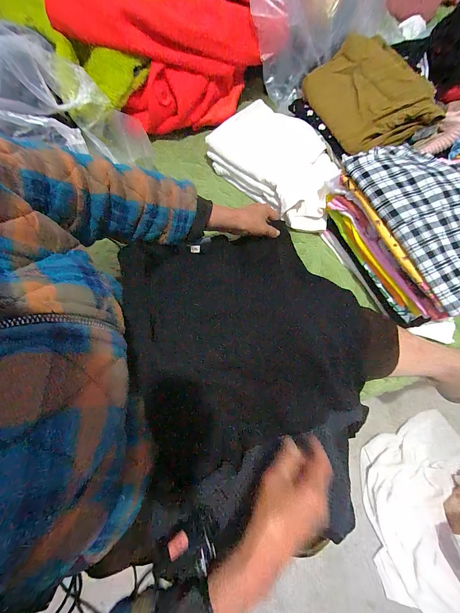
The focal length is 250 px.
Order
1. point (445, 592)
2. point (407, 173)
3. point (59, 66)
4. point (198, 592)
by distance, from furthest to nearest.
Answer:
point (445, 592)
point (59, 66)
point (407, 173)
point (198, 592)

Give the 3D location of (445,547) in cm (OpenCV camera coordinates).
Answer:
(56.6, 63.3, 65.8)

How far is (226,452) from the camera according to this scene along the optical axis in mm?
335

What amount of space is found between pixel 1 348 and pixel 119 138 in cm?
61.5

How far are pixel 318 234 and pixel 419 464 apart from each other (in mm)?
748

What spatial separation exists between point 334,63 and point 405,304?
1.732 feet

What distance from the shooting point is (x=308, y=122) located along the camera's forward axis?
0.569 metres

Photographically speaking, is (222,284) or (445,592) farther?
(445,592)

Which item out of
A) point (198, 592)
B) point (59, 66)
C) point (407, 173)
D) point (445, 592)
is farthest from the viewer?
point (445, 592)

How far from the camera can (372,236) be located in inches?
16.91

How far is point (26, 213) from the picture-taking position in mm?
193

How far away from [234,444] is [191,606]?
14.8cm

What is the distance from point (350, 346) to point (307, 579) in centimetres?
73.9

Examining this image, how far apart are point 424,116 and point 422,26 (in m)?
0.554

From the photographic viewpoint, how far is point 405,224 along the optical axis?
1.233 ft

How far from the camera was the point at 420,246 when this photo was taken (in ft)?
1.204

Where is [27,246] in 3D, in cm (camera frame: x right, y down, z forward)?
(-16.0, -4.8, 19.7)

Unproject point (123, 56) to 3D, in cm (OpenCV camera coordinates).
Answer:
(-22.5, -52.8, 52.9)

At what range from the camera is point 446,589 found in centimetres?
63.8

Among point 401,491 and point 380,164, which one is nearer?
point 380,164

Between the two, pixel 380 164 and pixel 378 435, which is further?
pixel 378 435

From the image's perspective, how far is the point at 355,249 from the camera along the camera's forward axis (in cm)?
47.8

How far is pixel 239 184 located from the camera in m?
0.599
